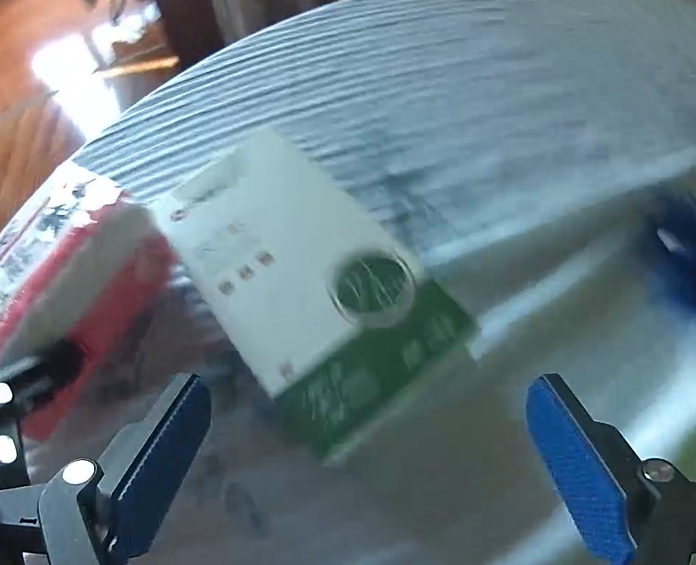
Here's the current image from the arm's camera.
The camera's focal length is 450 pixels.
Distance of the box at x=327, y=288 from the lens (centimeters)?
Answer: Around 14.7 cm.
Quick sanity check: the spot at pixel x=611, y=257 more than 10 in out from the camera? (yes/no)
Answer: No.
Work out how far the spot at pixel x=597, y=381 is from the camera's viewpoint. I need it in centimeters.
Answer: Around 16.6 cm.
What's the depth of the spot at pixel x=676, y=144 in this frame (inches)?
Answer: Around 8.5 in.
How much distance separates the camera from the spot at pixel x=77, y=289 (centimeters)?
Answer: Around 14.1 cm.
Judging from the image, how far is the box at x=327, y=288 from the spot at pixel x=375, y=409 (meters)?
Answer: Around 0.042 m.
